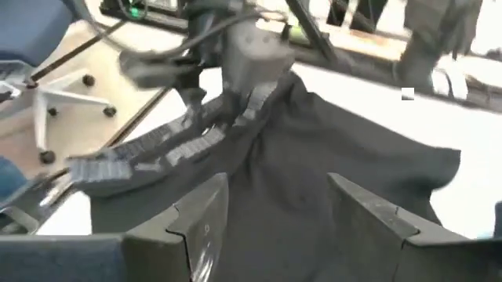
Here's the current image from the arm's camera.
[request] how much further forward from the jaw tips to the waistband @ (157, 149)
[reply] About 0.201 m
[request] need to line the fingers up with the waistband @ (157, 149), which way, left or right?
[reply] Left
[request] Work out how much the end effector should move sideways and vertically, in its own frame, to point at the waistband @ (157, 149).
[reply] Left: 0.131 m and down: 0.065 m
